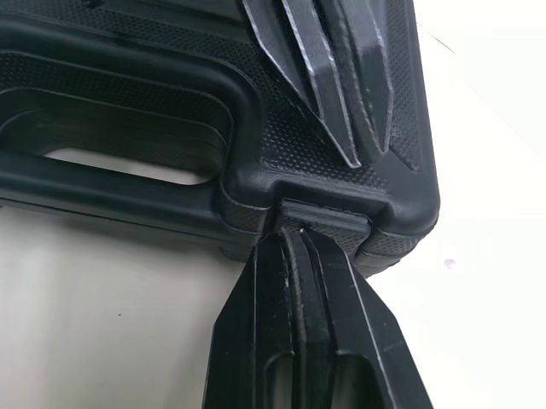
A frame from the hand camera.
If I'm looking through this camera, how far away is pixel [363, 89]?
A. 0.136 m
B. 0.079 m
B

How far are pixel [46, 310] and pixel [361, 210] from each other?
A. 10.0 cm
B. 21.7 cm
A

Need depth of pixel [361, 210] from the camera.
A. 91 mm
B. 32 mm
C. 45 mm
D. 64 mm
A

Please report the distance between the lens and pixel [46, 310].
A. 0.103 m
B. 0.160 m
A

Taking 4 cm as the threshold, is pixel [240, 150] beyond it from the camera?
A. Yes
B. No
A

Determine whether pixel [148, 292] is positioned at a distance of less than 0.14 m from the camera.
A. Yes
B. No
A

